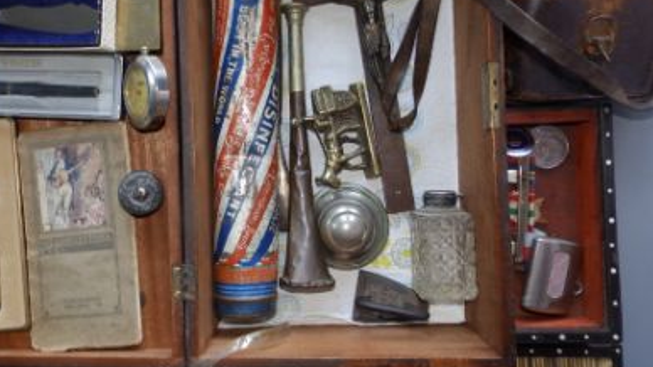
[request] How far back from the lens is the open wooden box near [194, 142]?
Options: 0.147 m | 0.315 m | 0.673 m | 0.069 m
[reply] 0.673 m
[request] Camera-to-silver butter knife range?
Options: 1.409 m | 0.328 m | 0.679 m | 0.158 m
[reply] 0.679 m
[request] Distance from the silver butter knife near [14, 17] to the silver lidded jar near [443, 249]?
Options: 0.837 m | 0.402 m
[reply] 0.402 m
[request] How far is the silver lidded jar from where the picture was taken?
Options: 1.527 m | 0.721 m
[reply] 0.721 m
